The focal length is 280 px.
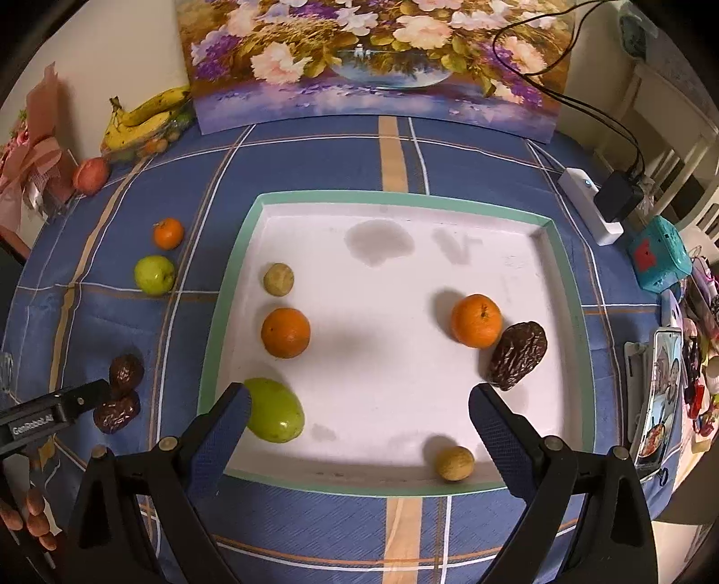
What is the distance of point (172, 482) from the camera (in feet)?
0.16

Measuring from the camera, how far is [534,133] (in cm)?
31.7

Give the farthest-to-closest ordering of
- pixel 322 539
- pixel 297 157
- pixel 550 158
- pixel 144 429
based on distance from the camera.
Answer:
1. pixel 550 158
2. pixel 297 157
3. pixel 144 429
4. pixel 322 539

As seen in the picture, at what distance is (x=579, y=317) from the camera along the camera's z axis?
0.599ft

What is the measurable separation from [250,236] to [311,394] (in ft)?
0.47

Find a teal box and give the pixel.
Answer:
(659, 258)

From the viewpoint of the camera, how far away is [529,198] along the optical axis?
269 mm

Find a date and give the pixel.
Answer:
[517, 354]

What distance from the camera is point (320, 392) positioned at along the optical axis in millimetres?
190

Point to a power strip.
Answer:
[588, 202]

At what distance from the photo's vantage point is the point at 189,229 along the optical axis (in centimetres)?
25.4

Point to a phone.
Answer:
[659, 395]

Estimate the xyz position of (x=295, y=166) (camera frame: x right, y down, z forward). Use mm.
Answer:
(-73, -164, 283)

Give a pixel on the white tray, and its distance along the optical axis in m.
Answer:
[580,324], 0.181 m

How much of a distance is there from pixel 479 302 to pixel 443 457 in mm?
110

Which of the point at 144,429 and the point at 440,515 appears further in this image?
the point at 144,429

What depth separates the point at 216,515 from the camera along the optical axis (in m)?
0.15

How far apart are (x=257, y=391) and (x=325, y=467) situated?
72 mm

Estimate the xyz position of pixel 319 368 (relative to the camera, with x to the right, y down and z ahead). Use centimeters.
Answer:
(-2.8, 4.4, 19.7)

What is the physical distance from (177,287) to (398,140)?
307 millimetres

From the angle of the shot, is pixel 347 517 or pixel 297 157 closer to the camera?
pixel 347 517

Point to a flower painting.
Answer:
[374,58]

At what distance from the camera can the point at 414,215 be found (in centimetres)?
24.4
